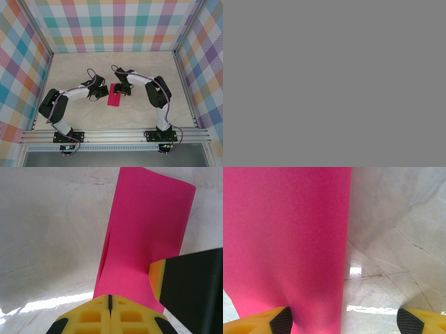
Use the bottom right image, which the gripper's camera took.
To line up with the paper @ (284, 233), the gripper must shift left.
